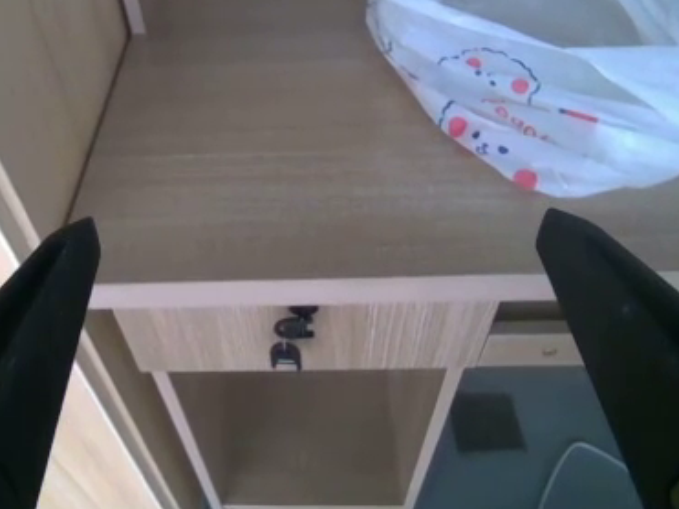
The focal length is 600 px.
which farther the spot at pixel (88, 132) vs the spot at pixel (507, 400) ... spot at pixel (507, 400)
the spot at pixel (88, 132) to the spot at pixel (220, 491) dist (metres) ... 0.554
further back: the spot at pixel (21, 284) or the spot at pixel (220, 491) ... spot at pixel (220, 491)
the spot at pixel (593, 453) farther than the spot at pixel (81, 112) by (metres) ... 0.614
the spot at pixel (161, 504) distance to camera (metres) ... 0.739
